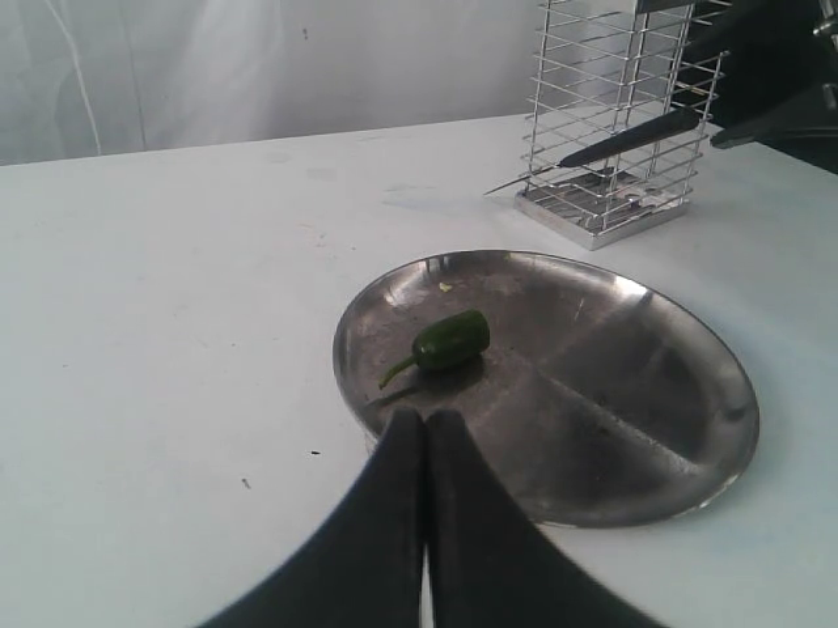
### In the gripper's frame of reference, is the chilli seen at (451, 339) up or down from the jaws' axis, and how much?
97 mm down.

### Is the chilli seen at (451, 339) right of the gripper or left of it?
Right.

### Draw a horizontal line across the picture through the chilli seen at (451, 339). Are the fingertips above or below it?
Below.

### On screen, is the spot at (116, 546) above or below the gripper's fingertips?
Below.

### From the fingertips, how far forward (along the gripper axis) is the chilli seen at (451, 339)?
~256 mm.

